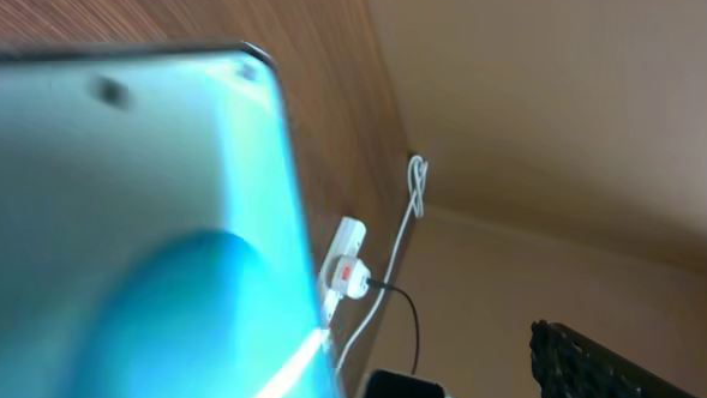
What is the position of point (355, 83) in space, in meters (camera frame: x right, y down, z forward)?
(0.003, -0.146, 0.492)

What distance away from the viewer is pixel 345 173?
0.522 metres

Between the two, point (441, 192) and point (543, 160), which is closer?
point (543, 160)

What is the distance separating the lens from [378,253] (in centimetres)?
73.3

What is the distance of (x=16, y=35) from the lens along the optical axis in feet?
0.582

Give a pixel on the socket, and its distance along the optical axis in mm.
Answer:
[348,235], 535 mm

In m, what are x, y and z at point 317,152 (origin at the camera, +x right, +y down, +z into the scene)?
(-0.041, -0.052, 0.444)

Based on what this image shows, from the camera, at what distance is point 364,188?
59.7 cm

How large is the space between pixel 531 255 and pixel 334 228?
20.73 inches

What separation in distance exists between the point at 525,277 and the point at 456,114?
427mm

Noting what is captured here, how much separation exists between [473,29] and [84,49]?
388 millimetres

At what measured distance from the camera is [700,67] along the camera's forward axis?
386 millimetres

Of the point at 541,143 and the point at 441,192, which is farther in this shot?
the point at 441,192

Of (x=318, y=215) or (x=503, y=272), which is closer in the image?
(x=318, y=215)

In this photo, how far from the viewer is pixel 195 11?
0.258 metres

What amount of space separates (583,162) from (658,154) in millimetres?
95

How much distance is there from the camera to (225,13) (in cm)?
28.1

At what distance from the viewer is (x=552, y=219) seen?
79.2 centimetres
